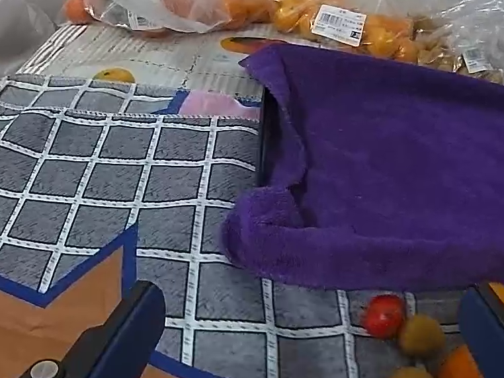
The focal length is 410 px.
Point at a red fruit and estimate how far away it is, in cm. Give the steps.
Pixel: (383, 316)
Edge pixels: (364, 309), (403, 322)
Span in pixels = √((403 − 364)² + (322 − 309)²) = 41 px
True span ≈ 2.2 cm
Depth = focal length × true span ÷ span in pixels = 410 × 2.2 ÷ 41 = 22.0 cm
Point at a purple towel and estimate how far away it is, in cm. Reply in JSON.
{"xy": [425, 167], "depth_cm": 31.1}
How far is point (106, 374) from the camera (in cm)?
7.1
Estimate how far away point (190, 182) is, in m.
0.26
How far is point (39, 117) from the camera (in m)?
0.27
